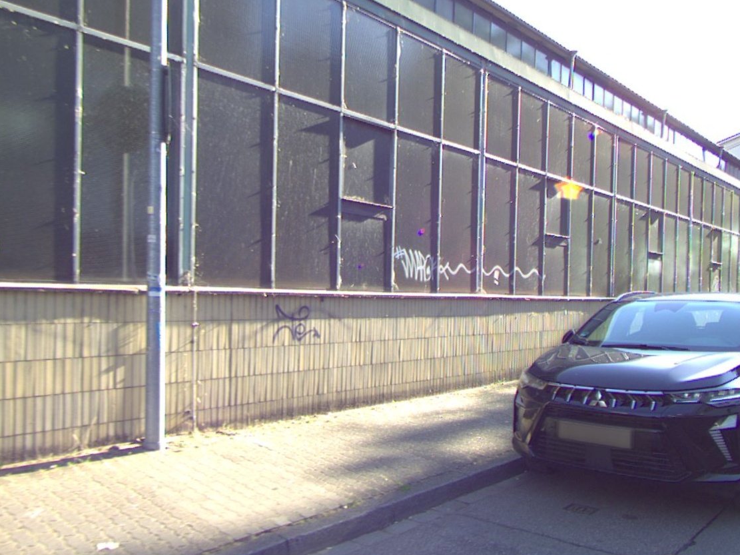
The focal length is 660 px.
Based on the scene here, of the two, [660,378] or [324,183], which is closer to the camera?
[660,378]

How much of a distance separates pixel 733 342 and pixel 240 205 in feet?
14.1

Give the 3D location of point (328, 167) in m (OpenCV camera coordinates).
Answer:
(-0.46, -1.13, 7.14)

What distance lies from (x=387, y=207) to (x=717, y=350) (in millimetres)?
3759

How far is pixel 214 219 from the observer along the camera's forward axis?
19.2 ft

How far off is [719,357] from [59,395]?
489cm

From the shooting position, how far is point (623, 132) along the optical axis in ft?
44.8

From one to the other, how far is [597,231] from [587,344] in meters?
7.30

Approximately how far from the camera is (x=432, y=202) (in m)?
8.59

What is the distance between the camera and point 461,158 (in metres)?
9.06

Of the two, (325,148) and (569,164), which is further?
(569,164)

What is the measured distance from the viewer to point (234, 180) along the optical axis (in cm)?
608

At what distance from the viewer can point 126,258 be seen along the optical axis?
5256mm

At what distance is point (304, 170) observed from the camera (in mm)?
6841

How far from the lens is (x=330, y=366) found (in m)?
7.03

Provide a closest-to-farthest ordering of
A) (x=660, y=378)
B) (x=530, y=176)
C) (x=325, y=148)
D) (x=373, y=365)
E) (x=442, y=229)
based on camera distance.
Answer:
1. (x=660, y=378)
2. (x=325, y=148)
3. (x=373, y=365)
4. (x=442, y=229)
5. (x=530, y=176)

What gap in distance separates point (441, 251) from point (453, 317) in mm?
847

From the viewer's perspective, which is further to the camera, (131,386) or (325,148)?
(325,148)

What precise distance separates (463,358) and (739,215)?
591 inches

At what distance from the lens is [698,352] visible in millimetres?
5317

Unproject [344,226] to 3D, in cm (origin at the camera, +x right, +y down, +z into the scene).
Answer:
(-29, -53, 724)

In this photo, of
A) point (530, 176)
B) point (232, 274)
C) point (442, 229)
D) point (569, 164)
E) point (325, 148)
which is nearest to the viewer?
point (232, 274)

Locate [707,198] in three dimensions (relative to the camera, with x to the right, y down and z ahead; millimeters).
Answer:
(8534, -1911, 18182)
